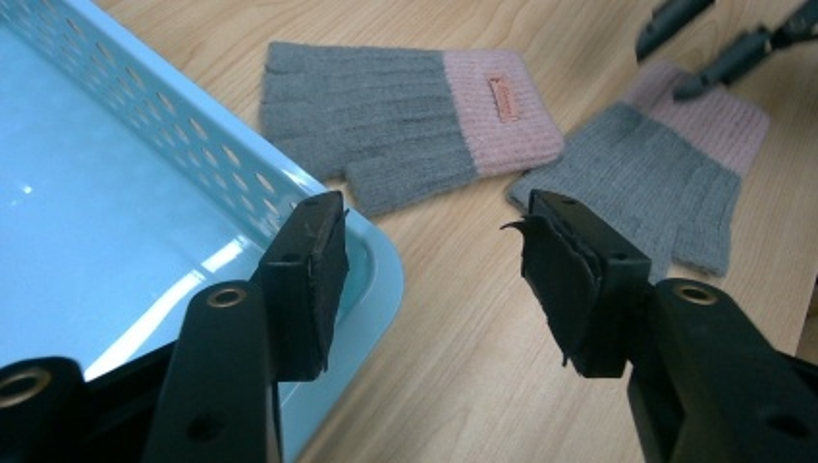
[request] how long the fabric @ (413,120) in real life
Report lengths in millimetres.
[reply] 159 millimeters
[request] Given the blue basket @ (151,193) and the small orange label @ (498,81), return the one farther from the camera.
[reply] the small orange label
[request] In three-dimensional space, how far apart are the small orange label @ (498,81) and the fabric @ (413,120)? Report lengths in millimetres.
[reply] 57 millimeters
[request] How far is the fabric @ (413,120) from me, looking through this camera? Report lengths in millimetres.
[reply] 222 millimeters
